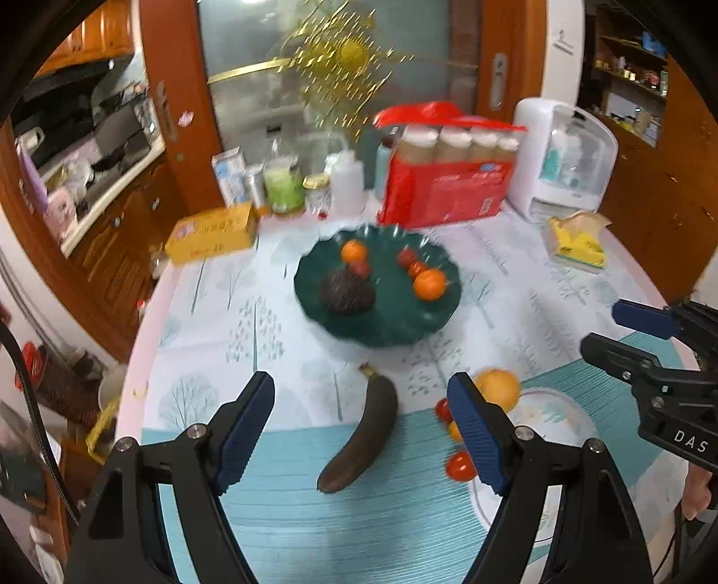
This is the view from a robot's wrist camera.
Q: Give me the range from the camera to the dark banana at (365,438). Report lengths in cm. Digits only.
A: 23.9
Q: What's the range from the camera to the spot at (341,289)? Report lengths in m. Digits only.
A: 0.332
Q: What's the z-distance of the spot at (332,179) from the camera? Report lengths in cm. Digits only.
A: 48.3
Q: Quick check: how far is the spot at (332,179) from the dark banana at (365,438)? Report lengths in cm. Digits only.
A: 44.0
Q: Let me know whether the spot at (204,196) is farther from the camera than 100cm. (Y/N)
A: N
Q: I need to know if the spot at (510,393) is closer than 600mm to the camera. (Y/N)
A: Y
